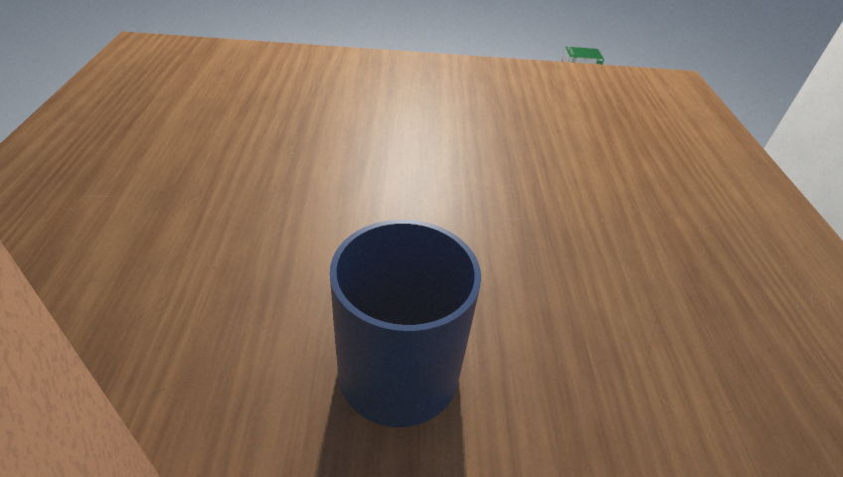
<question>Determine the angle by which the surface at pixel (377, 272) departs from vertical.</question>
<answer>About 0 deg.</answer>
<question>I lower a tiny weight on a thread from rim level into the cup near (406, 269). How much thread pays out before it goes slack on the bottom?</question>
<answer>About 7.8 cm.</answer>
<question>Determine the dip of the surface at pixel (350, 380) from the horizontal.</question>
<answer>About 89 deg.</answer>
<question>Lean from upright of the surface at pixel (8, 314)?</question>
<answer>About 0 deg.</answer>
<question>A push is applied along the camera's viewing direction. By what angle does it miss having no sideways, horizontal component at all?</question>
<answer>About 47 deg.</answer>
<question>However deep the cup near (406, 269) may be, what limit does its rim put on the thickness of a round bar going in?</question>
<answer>About 6.5 cm.</answer>
